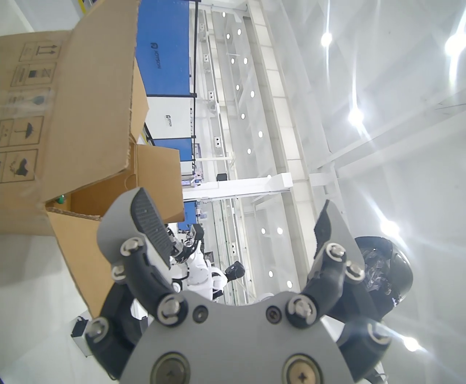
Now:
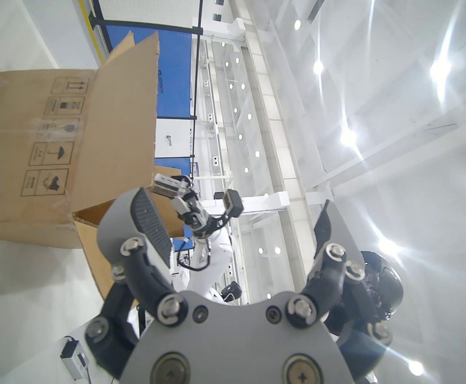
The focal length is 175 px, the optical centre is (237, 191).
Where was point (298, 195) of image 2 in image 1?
[301, 176]
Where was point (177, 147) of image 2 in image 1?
[177, 127]
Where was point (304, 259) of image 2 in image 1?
[306, 240]
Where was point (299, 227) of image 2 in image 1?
[302, 208]
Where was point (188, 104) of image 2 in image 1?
[187, 80]
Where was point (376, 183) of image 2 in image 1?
[382, 164]
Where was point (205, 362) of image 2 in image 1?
on the gripper
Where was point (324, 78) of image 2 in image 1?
[332, 50]
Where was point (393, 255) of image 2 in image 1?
[395, 237]
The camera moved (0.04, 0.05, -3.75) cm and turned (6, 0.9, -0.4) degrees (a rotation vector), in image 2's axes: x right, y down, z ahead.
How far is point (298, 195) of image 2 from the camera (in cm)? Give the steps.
Match in image 1: (301, 176)
Lens distortion: small
Without the rotation = (301, 176) rotated by (-6, -0.9, 0.4) degrees = (298, 195)
Disparity in x = 298 - 298 = 0 px, too small to triangulate
Estimated depth ≈ 508.1 cm
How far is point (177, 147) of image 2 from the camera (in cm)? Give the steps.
Match in image 1: (177, 127)
Lens distortion: small
Without the rotation = (177, 127) rotated by (-6, -0.9, 0.4) degrees = (176, 146)
Disparity in x = 176 - 177 = -1 px, too small to triangulate
Estimated depth ≈ 379.4 cm
